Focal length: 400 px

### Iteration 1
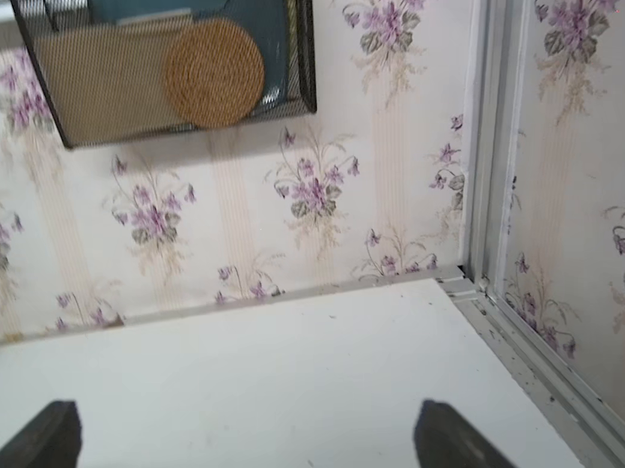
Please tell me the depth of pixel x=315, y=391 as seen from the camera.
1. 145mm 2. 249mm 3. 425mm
3. 425mm
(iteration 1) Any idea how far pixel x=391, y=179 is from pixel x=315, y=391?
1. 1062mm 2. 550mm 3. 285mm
3. 285mm

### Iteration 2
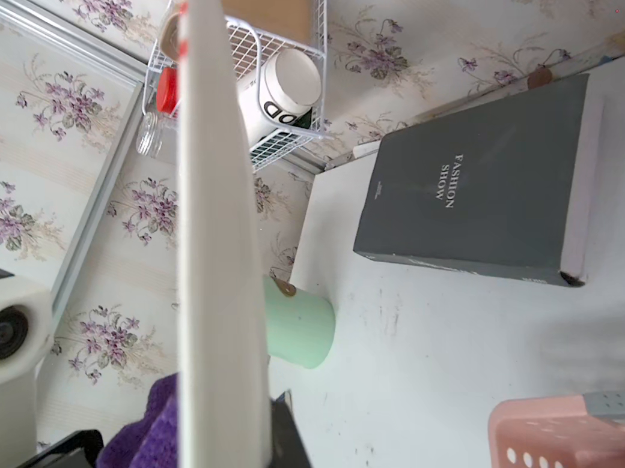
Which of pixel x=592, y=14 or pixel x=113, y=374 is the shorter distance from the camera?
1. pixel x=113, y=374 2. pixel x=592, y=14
2. pixel x=592, y=14

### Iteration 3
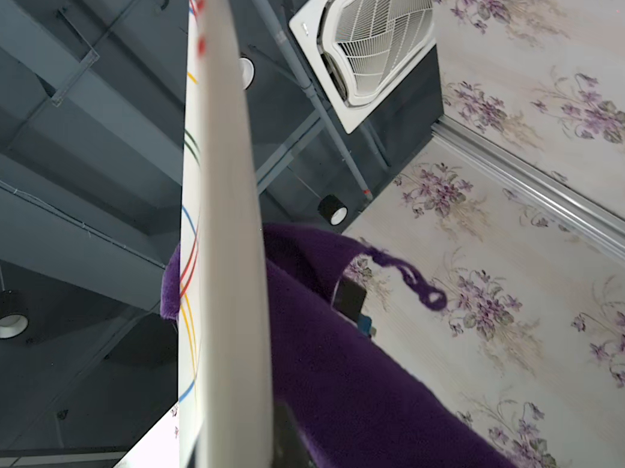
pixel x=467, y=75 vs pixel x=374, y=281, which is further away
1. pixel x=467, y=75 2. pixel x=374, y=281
2. pixel x=374, y=281

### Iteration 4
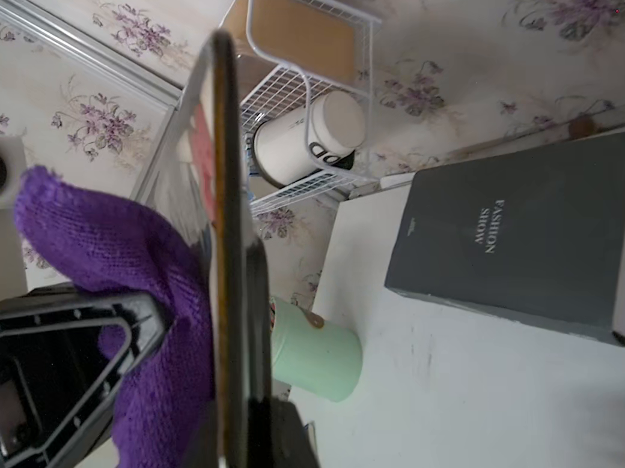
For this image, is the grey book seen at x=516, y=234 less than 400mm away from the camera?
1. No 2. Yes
1. No
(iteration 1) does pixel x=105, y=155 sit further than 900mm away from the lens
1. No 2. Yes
1. No

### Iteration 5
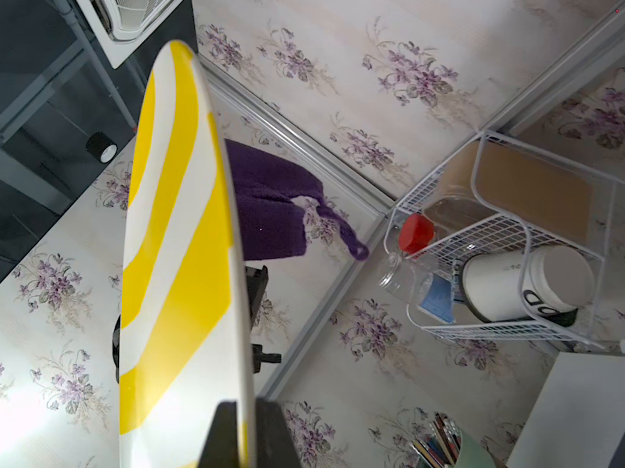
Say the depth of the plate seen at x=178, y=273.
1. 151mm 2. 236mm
1. 151mm
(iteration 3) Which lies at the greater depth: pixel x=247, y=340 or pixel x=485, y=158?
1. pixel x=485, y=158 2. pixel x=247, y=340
1. pixel x=485, y=158
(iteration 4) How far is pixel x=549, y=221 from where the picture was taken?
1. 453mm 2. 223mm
1. 453mm
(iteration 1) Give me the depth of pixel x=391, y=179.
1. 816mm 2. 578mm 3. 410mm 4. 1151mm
2. 578mm
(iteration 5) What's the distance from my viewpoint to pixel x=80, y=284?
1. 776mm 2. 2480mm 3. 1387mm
1. 776mm
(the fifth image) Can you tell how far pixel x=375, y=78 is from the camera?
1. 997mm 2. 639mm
2. 639mm
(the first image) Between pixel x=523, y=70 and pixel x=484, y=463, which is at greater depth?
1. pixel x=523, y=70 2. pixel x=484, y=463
1. pixel x=523, y=70
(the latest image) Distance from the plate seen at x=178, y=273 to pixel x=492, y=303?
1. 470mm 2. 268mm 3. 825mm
1. 470mm
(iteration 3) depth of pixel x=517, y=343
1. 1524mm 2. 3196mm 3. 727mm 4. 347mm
3. 727mm
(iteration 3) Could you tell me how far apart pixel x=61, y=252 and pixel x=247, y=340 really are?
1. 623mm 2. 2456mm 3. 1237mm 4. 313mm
2. 2456mm
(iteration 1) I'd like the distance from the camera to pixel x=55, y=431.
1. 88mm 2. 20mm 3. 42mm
1. 88mm
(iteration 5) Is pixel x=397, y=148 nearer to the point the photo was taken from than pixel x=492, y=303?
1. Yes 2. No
2. No
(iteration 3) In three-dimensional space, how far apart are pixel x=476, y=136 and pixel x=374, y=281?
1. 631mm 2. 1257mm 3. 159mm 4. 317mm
4. 317mm
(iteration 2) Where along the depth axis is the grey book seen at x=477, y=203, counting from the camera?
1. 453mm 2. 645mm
1. 453mm
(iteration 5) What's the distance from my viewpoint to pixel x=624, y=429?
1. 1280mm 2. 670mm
2. 670mm
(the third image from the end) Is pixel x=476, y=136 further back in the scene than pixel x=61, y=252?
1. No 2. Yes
1. No
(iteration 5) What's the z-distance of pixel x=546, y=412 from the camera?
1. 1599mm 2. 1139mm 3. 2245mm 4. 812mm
4. 812mm
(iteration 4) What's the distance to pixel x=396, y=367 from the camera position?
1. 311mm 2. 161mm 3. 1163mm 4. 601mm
4. 601mm
